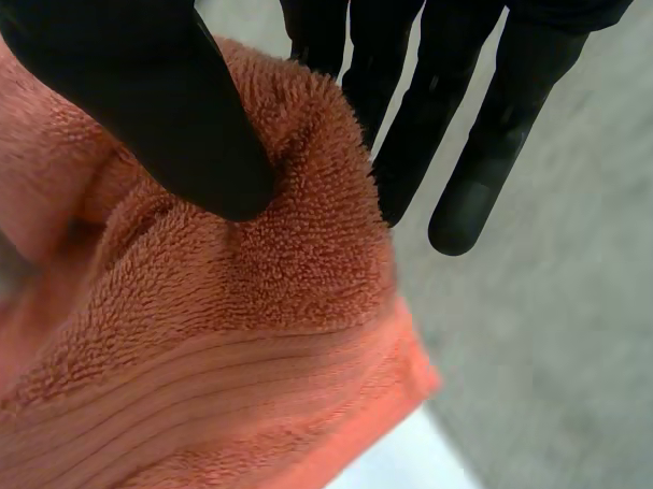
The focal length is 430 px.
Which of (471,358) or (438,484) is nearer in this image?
(438,484)

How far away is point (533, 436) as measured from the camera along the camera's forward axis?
561 mm

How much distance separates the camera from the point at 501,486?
576mm

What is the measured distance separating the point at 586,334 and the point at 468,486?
23.9 cm

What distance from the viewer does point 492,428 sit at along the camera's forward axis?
583 mm

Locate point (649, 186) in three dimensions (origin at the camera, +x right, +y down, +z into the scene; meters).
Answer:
(0.388, -0.070, 0.508)

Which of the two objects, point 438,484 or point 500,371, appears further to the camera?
point 500,371

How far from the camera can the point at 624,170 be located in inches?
20.43

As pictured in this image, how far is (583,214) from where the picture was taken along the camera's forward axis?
1.763 feet

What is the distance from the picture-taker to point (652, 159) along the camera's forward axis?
506 millimetres

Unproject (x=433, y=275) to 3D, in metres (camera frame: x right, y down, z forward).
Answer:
(0.156, 0.046, 0.622)

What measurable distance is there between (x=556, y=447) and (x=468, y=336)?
0.567 feet

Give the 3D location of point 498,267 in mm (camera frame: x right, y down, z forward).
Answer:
(236, 31, 582)

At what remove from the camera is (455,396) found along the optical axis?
1.989 feet

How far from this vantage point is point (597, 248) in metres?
0.53

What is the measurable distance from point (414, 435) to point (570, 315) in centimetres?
25.3

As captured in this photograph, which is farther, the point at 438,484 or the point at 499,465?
the point at 499,465

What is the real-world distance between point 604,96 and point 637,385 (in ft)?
1.17

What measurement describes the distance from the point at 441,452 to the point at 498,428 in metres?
0.11

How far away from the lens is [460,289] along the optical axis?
0.60 m

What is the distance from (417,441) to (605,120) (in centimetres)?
45.6
